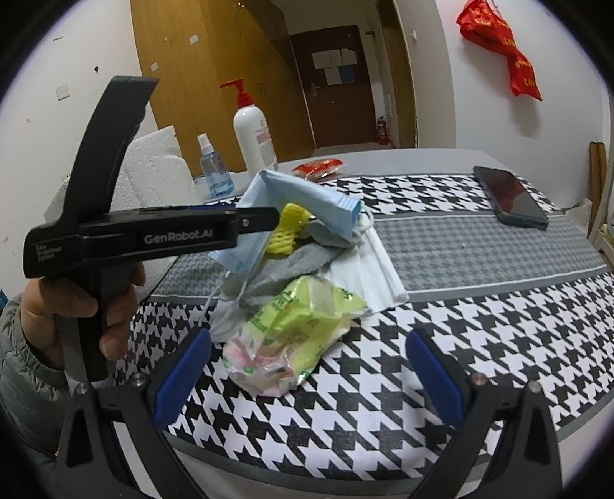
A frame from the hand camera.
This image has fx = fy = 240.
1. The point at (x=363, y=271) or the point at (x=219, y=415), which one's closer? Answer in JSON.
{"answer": "point at (x=219, y=415)"}
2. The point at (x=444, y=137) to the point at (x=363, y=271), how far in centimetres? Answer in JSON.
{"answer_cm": 143.3}
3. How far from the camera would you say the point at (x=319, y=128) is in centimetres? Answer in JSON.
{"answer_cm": 338.7}
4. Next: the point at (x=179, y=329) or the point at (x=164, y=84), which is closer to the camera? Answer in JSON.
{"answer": "point at (x=179, y=329)"}
